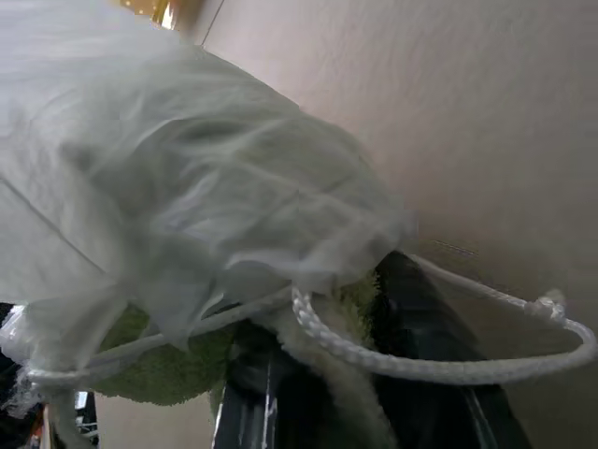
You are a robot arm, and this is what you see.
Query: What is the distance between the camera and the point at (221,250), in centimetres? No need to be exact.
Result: 6
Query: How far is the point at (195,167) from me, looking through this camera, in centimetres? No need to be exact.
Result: 7
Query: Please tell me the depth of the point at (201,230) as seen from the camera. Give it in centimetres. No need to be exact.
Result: 7
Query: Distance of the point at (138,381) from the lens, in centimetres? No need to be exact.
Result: 8
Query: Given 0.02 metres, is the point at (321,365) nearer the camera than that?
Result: No.
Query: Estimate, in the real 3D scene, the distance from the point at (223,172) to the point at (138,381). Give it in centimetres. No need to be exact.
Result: 5
